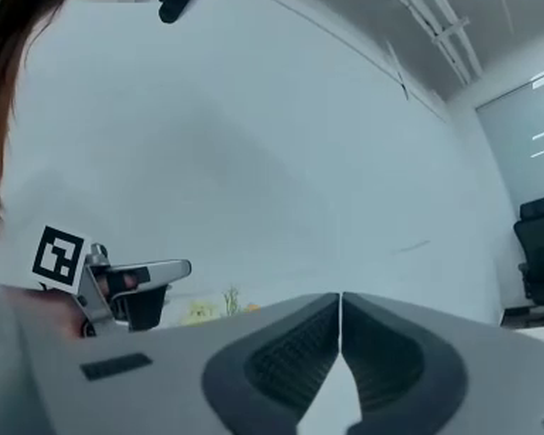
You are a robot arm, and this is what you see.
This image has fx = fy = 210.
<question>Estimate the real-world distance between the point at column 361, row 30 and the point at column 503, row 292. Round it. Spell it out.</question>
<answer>two hundred sixty-seven centimetres</answer>
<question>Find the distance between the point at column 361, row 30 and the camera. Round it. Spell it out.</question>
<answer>one hundred three centimetres</answer>
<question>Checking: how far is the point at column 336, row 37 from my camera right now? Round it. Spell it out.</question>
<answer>eighty-three centimetres</answer>
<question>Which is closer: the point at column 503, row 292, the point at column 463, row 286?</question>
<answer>the point at column 463, row 286</answer>
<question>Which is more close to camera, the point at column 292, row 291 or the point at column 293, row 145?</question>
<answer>the point at column 292, row 291</answer>
